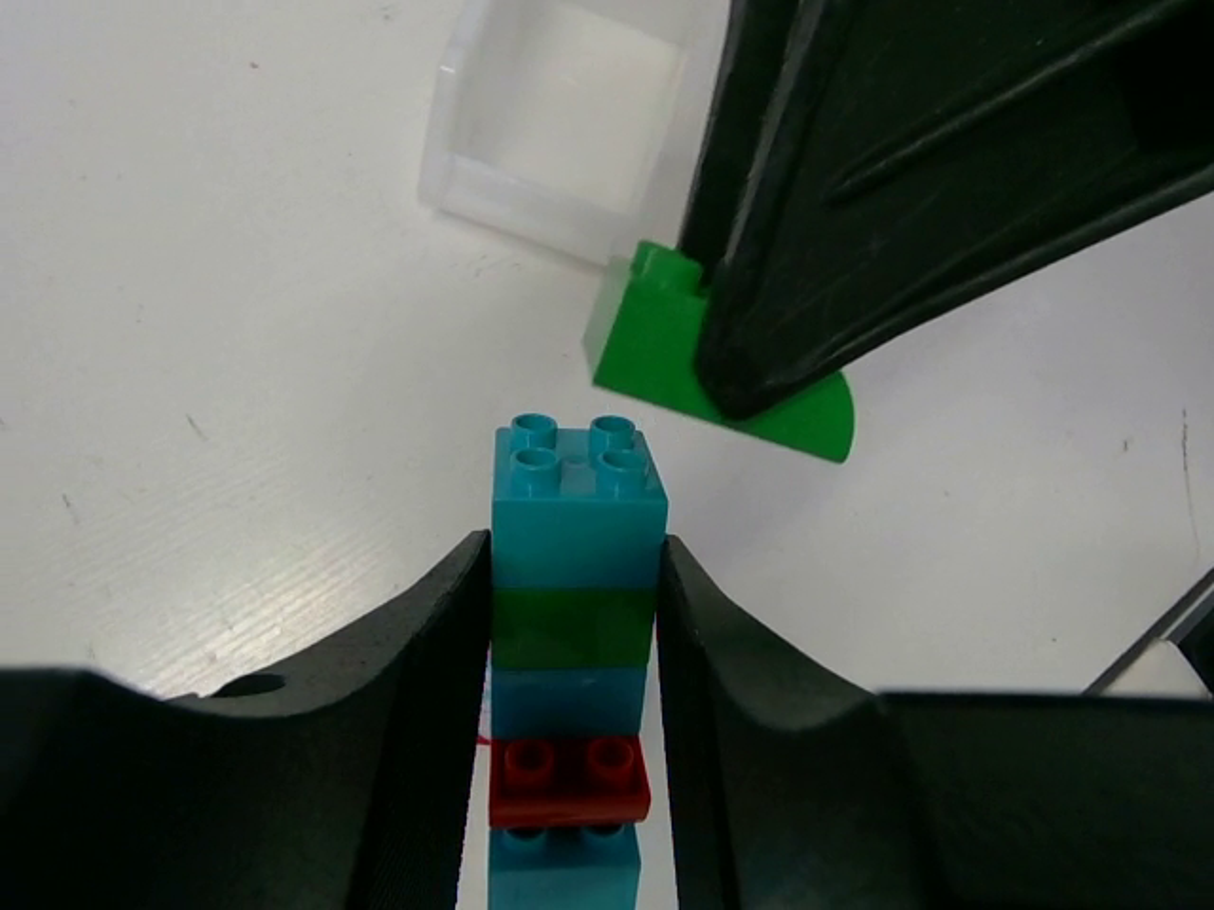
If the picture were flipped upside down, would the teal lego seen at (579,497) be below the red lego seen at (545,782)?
yes
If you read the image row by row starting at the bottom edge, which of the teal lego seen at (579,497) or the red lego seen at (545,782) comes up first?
the red lego
